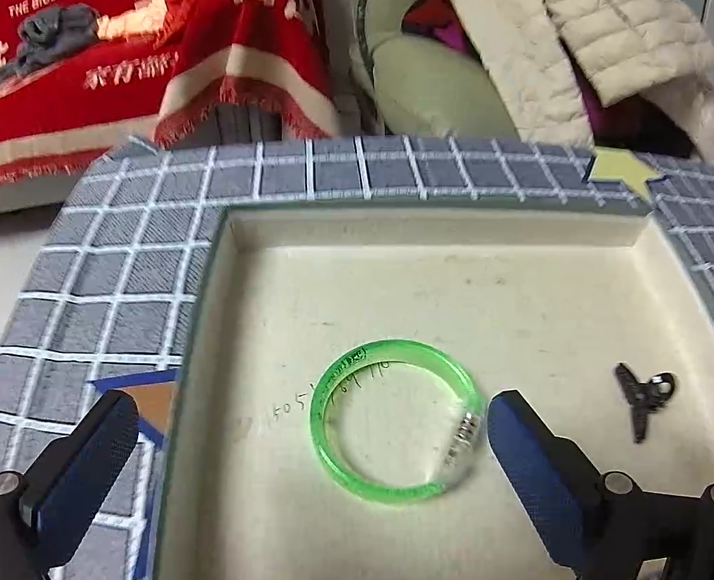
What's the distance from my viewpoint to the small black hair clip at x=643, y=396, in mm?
About 180 mm.
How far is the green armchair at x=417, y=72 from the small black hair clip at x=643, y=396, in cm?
About 57.1 cm.
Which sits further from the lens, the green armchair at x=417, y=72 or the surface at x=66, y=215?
The green armchair at x=417, y=72.
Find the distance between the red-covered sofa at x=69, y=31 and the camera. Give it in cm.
About 82.0 cm.
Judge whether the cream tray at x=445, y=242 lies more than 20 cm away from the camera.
Yes.
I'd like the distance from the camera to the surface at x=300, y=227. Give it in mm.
About 245 mm.
